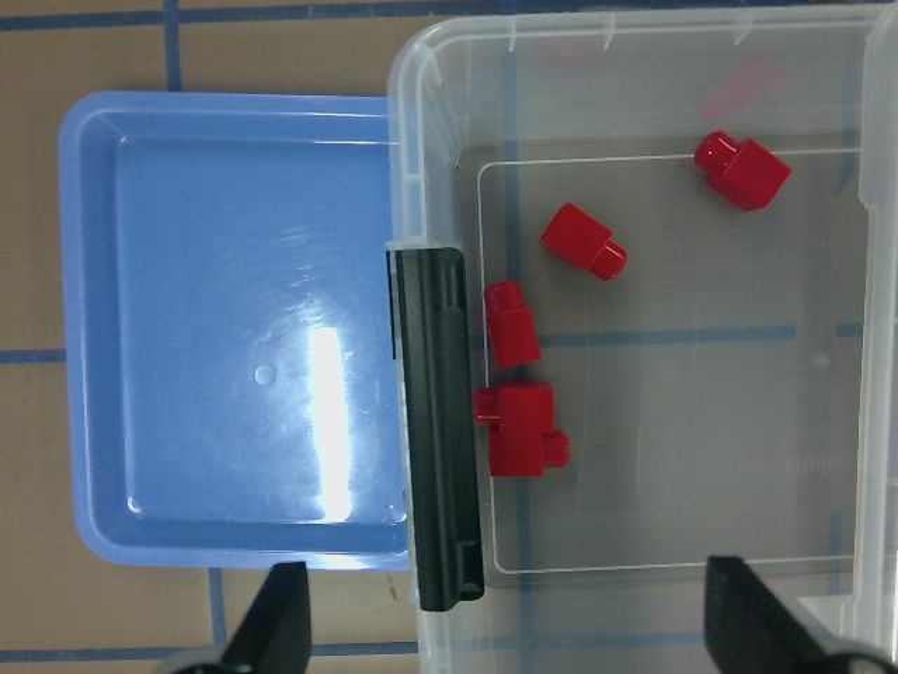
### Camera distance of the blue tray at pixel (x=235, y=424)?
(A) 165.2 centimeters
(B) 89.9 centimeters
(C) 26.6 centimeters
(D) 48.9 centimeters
(D) 48.9 centimeters

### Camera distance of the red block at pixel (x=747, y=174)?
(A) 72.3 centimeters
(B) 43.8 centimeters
(B) 43.8 centimeters

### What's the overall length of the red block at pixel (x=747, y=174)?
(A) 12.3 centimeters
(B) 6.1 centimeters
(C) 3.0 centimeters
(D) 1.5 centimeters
(B) 6.1 centimeters

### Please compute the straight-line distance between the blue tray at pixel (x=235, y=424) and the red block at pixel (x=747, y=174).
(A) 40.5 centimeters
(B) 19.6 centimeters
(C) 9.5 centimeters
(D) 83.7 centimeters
(A) 40.5 centimeters

